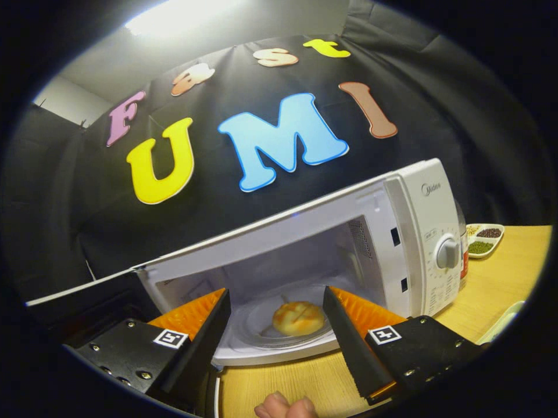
How much distance lies between the spot at pixel (x=389, y=295) and the white microwave at (x=422, y=232), point to point?
0.101 metres
How much distance lies between the spot at pixel (x=409, y=240) and the spot at pixel (x=189, y=119), point to point?
0.757 metres
How much distance lies between the spot at pixel (x=128, y=216) and the spot at pixel (x=397, y=138), point to point?
1.033 metres
How much distance lies between the spot at pixel (x=392, y=300) and the spot at pixel (x=422, y=175), point to point?
0.176 metres
whats closer to the camera the white microwave at (x=422, y=232) or the spot at pixel (x=189, y=119)
the white microwave at (x=422, y=232)
Tell me how far into the scene the spot at pixel (x=422, y=175) sits, measured from the camera.
0.152 metres
Please tell me the depth of the spot at pixel (x=128, y=216) as seen from the camera.
0.534 metres
what's the gap in depth from the spot at pixel (x=392, y=300) to the spot at pixel (x=397, y=138)
0.370 metres
